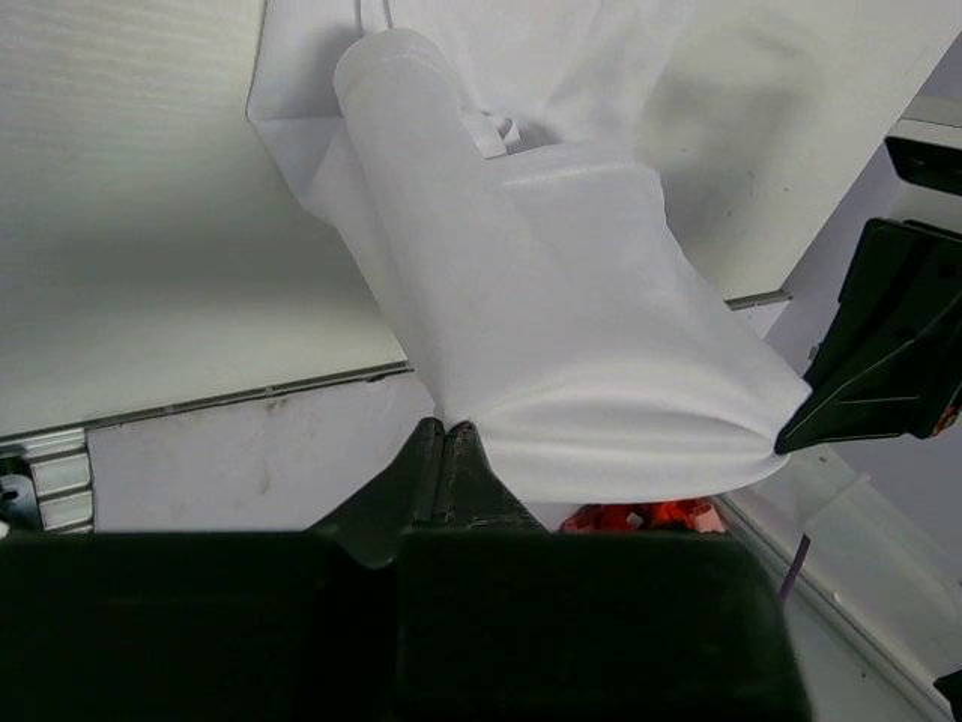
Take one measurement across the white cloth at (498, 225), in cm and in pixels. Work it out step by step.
True size ≈ 22.2 cm
Edge pixels: (365, 38), (690, 495)
Size in the image = sqrt((690 - 365)^2 + (495 - 38)^2) = 561 px
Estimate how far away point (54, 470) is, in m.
0.29
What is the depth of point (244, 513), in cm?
39.7
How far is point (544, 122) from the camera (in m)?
0.32
